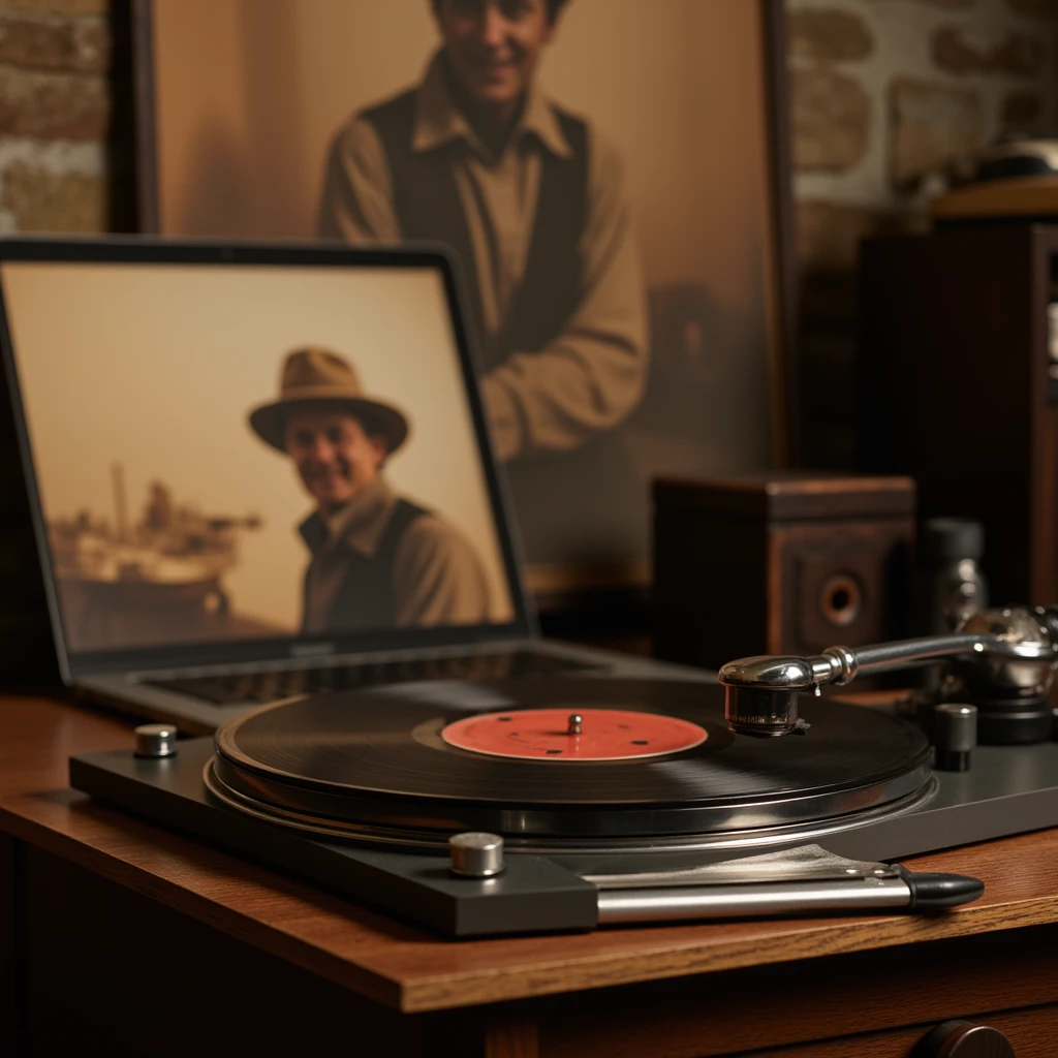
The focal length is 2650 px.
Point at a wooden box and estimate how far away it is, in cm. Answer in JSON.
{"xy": [780, 563], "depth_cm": 152.5}
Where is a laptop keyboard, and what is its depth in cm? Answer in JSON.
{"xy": [363, 676], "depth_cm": 142.9}
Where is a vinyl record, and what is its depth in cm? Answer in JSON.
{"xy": [541, 788], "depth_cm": 108.4}
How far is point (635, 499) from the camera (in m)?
1.733
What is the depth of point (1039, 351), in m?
1.649
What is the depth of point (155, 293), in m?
1.515
